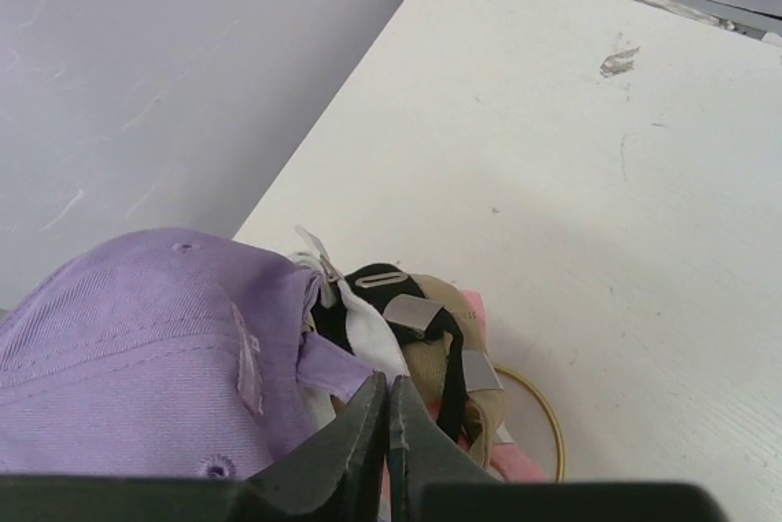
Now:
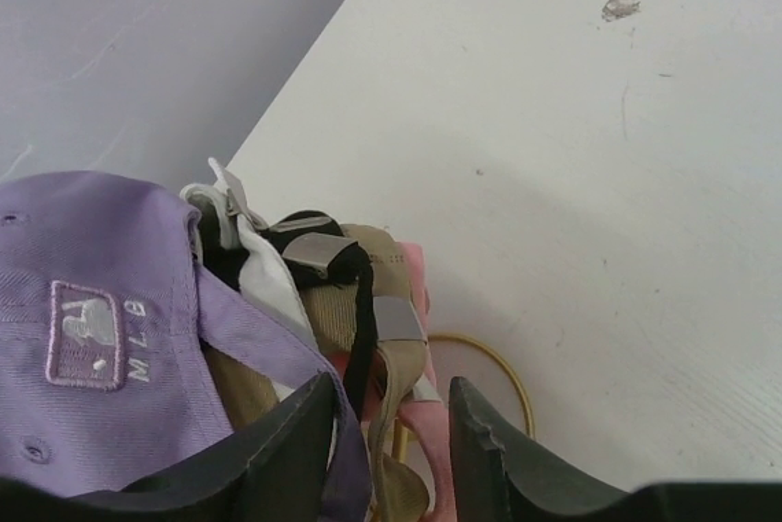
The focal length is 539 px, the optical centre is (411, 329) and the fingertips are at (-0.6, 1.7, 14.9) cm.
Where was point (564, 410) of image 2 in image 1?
[582, 422]
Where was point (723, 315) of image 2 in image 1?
[718, 334]
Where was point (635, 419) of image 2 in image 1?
[644, 428]
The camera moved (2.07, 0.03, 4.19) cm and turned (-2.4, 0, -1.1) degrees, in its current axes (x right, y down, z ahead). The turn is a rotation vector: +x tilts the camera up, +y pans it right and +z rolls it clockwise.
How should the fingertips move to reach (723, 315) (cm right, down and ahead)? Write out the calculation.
Same point in image 1: (718, 334)
Lens distortion: small
Without the rotation = (718, 334) rotated by (2.4, 0, 1.1) degrees = (718, 317)
Shift in x = 718 − 723 = -5 px, too small to triangulate
Depth by eye ≈ 30.1 cm
Right of the camera ≈ 17.6 cm
Down from the camera ≈ -0.8 cm
From the fingertips = (right, down, depth) − fingertips = (17.6, -0.8, 30.1) − (-0.6, 1.7, 14.9) = (18.2, -2.5, 15.2) cm
Would the fingertips close on that exact spot? no
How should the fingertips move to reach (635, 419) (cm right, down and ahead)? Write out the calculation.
Same point in image 1: (644, 428)
Lens distortion: small
Without the rotation = (644, 428) rotated by (2.4, 0, 1.1) degrees = (641, 409)
Shift in y = 409 − 419 = -10 px
Pixels from centre = 409 − 329 = 80 px
Depth = (focal length × move down − pixels from centre × move ahead) ÷ shift = (539 × 0.03 − 80 × 4.19) ÷ (-10) = (16.17 − 335.2) ÷ (-10) = -319.03 ÷ (-10) = 31.9 cm
Right of the camera ≈ 13.4 cm
Down from the camera ≈ 5.4 cm
From the fingertips = (right, down, depth) − fingertips = (13.4, 5.4, 31.9) − (-0.6, 1.7, 14.9) = (14.0, 3.7, 17.0) cm
Would the fingertips close on that exact spot? no
